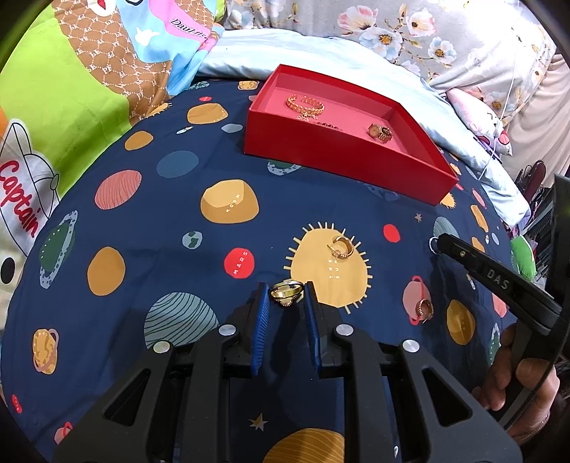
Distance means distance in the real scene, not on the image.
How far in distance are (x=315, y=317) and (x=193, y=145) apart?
200 mm

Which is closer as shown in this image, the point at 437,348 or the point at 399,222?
the point at 437,348

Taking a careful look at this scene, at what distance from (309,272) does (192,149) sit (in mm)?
164

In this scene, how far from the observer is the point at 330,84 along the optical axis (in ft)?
1.073

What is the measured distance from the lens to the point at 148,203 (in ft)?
0.490

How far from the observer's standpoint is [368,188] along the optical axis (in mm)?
212

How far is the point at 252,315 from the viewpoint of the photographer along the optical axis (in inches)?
3.54

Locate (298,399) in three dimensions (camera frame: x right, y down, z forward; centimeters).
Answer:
(0.7, 9.6, 9.9)

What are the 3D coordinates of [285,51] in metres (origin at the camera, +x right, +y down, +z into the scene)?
(-0.001, -0.483, 0.440)

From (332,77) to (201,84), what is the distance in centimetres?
24.0

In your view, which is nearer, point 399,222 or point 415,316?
point 415,316

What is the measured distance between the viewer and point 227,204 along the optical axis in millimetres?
165

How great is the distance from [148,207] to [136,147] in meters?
0.099

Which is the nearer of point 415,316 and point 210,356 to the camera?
point 210,356

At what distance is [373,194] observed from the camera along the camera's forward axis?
0.683ft

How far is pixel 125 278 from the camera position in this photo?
0.113 metres

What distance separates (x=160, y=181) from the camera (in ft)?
0.541

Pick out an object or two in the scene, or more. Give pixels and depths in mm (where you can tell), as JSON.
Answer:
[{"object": "planet-print bedsheet", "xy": [160, 221], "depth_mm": 143}, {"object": "gold hoop ring", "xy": [342, 246]}]
